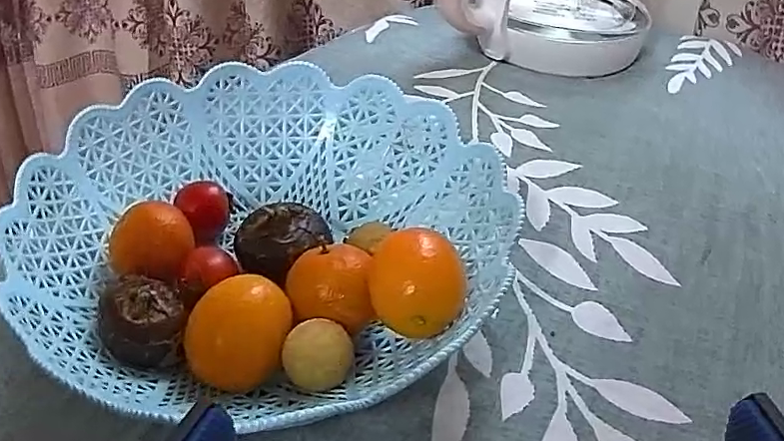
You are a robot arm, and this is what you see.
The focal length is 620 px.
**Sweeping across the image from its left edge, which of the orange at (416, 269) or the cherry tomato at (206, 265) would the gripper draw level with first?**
The cherry tomato.

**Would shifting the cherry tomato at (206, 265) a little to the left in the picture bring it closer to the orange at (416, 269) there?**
No.

